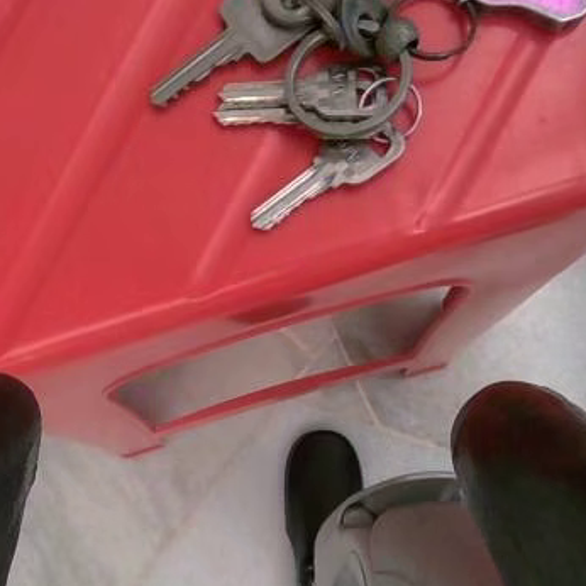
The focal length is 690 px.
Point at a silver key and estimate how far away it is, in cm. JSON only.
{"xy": [251, 36], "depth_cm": 20.1}
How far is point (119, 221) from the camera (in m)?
0.212
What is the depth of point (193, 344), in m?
0.246
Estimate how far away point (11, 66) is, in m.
0.211
